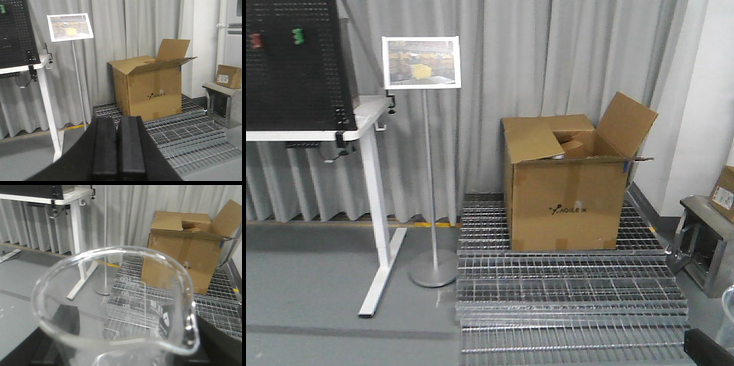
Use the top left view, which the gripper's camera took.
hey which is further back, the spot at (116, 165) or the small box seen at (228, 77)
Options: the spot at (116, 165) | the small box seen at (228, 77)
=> the small box seen at (228, 77)
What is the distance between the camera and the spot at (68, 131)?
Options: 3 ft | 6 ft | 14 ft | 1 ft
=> 6 ft
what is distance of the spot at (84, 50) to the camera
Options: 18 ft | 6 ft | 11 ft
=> 6 ft
